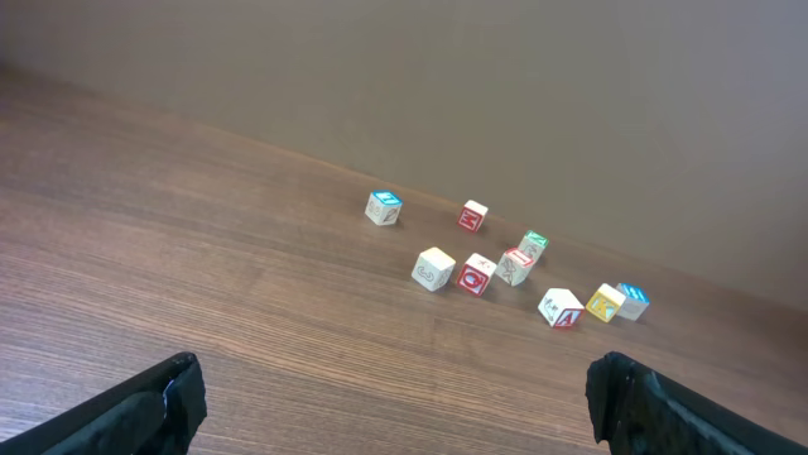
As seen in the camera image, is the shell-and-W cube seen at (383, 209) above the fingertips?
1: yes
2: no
1
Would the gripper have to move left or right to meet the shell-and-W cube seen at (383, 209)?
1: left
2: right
1
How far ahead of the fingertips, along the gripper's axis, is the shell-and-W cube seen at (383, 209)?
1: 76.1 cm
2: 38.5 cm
2
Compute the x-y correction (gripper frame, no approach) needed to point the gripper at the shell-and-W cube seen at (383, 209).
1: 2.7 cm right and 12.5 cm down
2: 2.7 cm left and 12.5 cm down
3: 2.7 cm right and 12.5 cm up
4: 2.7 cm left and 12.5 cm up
2
